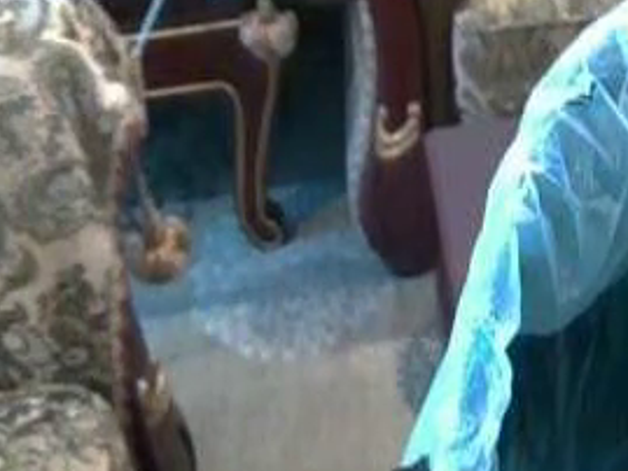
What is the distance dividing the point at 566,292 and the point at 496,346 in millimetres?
29

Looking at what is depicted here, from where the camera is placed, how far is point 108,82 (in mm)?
870

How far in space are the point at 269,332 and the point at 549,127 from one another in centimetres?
134.1

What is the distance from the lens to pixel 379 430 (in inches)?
51.20

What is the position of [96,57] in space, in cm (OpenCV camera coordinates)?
(-24.5, -15.3, 89.8)

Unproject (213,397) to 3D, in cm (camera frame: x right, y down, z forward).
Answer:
(-18.0, 22.2, 141.7)

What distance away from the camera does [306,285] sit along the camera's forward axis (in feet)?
5.10

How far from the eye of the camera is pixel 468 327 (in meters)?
0.16

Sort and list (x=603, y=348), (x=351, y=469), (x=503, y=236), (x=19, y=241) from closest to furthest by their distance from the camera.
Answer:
1. (x=503, y=236)
2. (x=603, y=348)
3. (x=19, y=241)
4. (x=351, y=469)

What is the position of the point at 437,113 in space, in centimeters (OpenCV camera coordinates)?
(22.4, -16.6, 134.9)

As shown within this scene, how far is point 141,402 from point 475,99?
2.230ft

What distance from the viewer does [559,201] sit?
0.17 metres

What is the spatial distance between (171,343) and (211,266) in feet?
0.57

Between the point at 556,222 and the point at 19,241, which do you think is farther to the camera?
the point at 19,241

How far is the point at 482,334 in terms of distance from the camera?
0.16 meters

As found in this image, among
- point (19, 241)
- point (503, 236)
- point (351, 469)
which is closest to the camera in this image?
point (503, 236)

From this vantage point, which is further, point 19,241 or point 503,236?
point 19,241

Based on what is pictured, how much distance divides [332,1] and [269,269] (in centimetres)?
48.1

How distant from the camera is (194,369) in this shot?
4.811 feet

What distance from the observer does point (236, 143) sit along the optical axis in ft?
5.03

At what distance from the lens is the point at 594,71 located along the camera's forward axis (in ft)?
0.58

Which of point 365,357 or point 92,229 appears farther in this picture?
point 365,357

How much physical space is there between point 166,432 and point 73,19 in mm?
436
